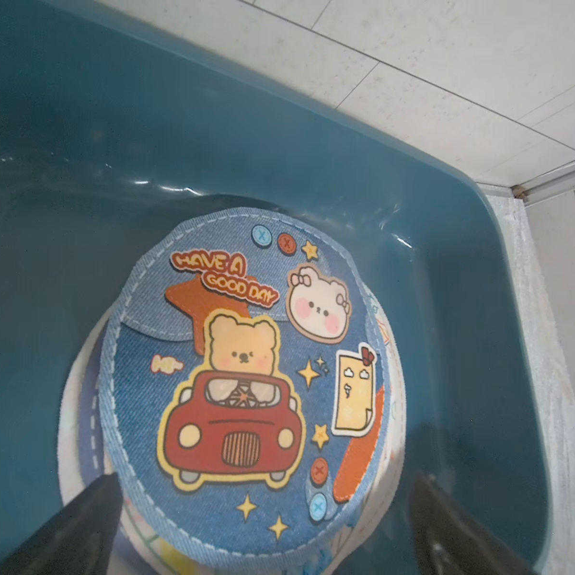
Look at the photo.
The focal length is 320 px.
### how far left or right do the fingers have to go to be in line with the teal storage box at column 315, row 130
Right 24 millimetres

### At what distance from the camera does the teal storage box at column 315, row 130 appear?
Roughly 163 millimetres

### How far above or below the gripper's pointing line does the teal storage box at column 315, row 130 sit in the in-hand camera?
Up 84 millimetres

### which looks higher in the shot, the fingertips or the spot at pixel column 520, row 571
The fingertips

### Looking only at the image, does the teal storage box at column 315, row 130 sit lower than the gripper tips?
No

